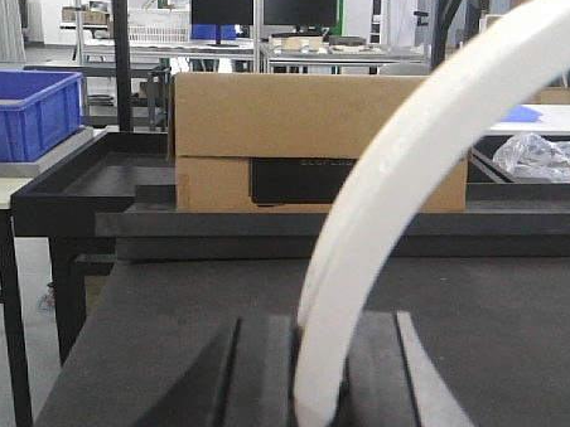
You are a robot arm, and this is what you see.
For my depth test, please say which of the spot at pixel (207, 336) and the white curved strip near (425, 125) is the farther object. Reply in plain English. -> My answer is the spot at pixel (207, 336).
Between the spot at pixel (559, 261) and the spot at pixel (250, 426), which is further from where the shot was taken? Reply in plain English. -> The more distant is the spot at pixel (559, 261).
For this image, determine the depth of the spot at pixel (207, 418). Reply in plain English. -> The depth is 8.0 cm.
